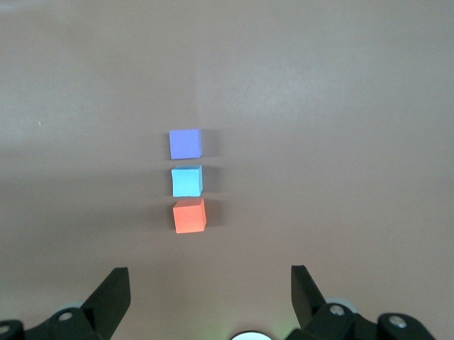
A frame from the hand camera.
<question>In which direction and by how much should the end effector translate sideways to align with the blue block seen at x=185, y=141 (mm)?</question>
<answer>75 mm left</answer>
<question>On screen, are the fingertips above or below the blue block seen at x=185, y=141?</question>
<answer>below</answer>
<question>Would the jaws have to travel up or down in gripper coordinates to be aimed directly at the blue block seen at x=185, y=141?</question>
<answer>up</answer>
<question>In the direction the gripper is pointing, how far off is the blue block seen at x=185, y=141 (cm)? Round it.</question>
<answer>42 cm</answer>
